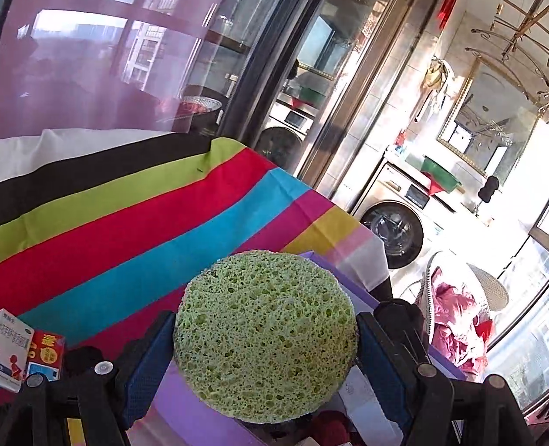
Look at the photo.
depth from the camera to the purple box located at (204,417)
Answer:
142 mm
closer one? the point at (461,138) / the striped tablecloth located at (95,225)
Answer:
the striped tablecloth located at (95,225)
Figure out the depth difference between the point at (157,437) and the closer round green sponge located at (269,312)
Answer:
70 mm
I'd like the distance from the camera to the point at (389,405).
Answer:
67 mm
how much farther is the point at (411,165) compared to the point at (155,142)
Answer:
1482 mm
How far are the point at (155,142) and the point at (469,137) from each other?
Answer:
2436 mm
